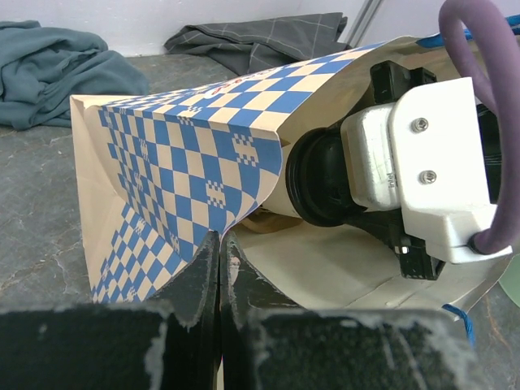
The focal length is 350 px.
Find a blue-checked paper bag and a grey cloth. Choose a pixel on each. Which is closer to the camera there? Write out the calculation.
Blue-checked paper bag: pixel (179, 148), depth ≈ 16.6 cm
Grey cloth: pixel (253, 46), depth ≈ 63.9 cm
Comparison: 16.6 < 63.9
Closer to the camera: blue-checked paper bag
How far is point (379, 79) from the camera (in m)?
0.185
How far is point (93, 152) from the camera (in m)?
0.258
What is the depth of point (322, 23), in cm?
68.2
